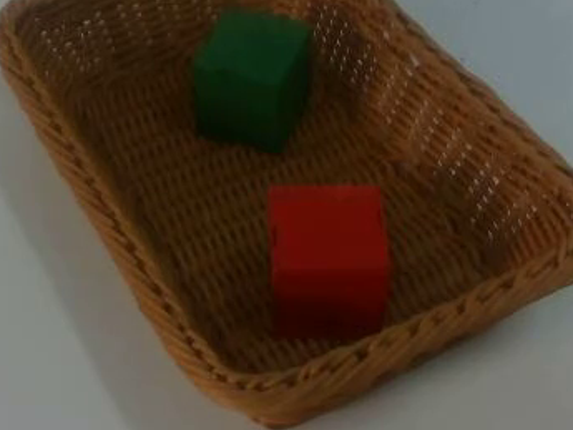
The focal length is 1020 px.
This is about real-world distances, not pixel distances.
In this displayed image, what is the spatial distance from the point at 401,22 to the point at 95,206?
0.19 meters

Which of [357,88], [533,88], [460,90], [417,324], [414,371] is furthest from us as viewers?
[533,88]

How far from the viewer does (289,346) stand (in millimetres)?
458

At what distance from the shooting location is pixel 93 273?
0.50 m

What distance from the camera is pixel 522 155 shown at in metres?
0.47

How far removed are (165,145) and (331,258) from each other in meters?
0.15

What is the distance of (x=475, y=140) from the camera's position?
19.29 inches

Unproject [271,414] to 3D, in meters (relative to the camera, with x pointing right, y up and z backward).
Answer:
(-0.006, -0.076, -0.387)

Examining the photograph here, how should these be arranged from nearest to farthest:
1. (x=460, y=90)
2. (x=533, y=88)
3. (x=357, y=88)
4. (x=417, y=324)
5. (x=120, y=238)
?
(x=417, y=324) → (x=120, y=238) → (x=460, y=90) → (x=357, y=88) → (x=533, y=88)

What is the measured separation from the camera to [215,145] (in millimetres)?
544

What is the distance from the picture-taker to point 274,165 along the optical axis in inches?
21.05

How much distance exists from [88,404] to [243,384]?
0.329 feet

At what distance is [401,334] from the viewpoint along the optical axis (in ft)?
1.31

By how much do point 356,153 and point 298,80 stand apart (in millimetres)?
49

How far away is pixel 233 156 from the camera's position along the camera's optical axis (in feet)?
1.76

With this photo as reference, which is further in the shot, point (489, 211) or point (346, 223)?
point (489, 211)

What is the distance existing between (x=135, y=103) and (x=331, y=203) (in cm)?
16.6

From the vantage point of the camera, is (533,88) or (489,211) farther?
(533,88)

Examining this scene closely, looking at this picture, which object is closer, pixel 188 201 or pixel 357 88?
pixel 188 201

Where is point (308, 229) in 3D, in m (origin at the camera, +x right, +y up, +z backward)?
(0.009, -0.006, -0.437)

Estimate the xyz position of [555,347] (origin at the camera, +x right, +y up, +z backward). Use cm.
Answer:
(12.1, -6.1, -47.5)

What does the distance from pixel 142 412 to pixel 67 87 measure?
0.20 metres

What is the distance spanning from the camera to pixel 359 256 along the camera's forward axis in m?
0.43
